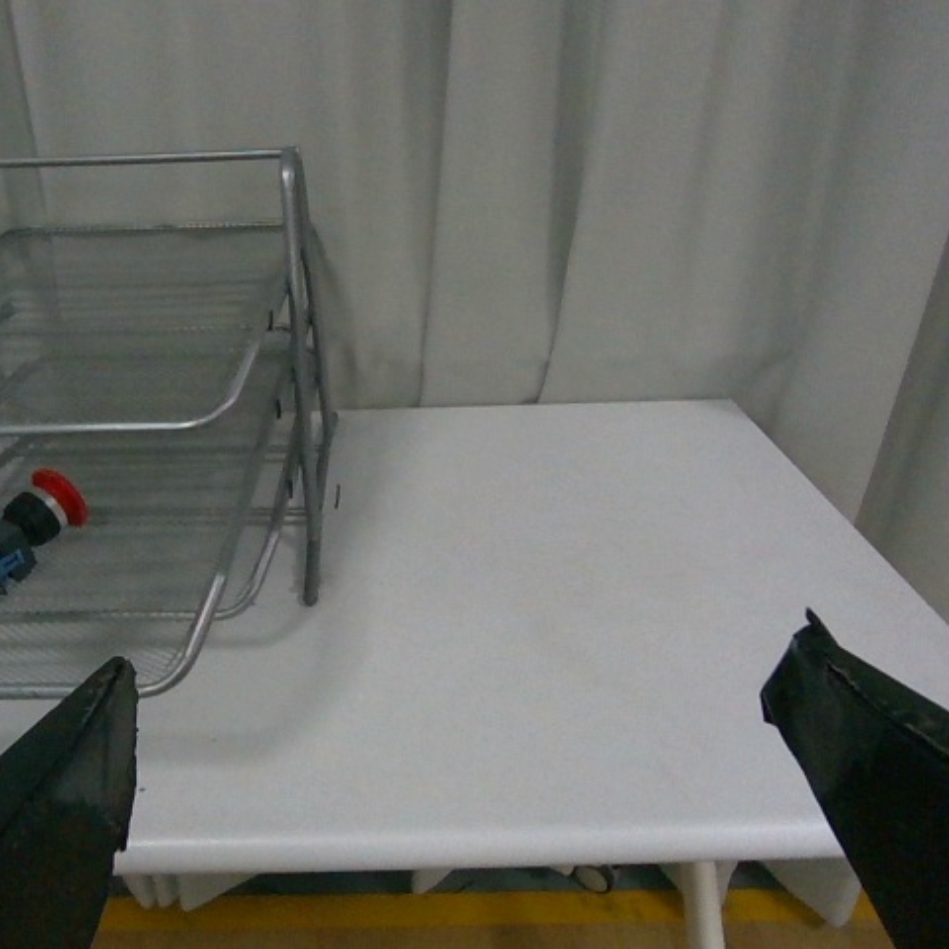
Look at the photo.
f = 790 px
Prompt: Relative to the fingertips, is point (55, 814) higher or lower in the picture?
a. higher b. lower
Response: b.

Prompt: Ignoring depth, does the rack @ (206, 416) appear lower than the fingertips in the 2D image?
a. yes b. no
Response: b.

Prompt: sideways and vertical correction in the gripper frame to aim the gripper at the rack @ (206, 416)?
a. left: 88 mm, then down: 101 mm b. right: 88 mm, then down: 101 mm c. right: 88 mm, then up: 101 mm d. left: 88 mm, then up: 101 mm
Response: a.

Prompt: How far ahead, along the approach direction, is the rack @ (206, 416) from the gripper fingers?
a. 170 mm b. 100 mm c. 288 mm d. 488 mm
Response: c.

